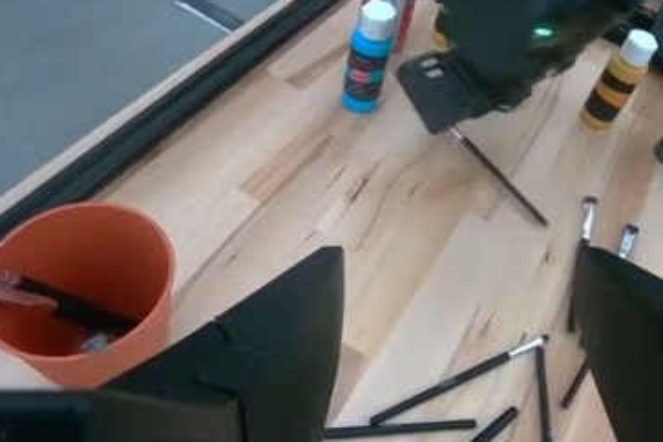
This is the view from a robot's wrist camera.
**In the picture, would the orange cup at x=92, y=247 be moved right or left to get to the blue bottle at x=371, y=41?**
right

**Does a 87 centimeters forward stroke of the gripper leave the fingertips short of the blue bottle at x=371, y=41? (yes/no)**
no

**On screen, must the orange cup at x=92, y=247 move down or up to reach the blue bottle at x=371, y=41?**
up

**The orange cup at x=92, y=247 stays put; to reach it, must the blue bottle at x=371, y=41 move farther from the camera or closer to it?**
closer

